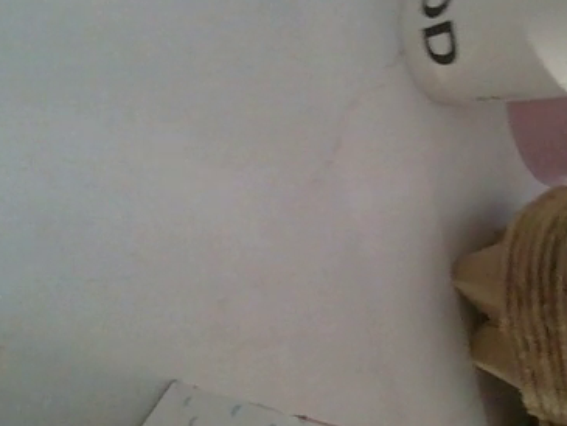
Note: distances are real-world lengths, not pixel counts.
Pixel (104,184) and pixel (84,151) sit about 0.4 in from each other.
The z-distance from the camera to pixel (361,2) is 10.4 in.
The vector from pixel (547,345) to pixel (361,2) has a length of 6.5 in.
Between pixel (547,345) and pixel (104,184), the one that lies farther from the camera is pixel (547,345).
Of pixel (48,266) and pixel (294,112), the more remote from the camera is pixel (294,112).
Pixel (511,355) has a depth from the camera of 10.2 in.
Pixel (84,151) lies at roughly 7.4 in from the camera.
